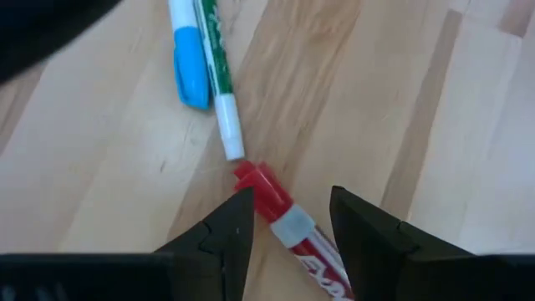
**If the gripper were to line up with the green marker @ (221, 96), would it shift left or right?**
Left.

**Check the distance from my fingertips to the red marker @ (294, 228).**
Around 0.020 meters.

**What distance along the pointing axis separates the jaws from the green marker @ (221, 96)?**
Around 0.031 meters.

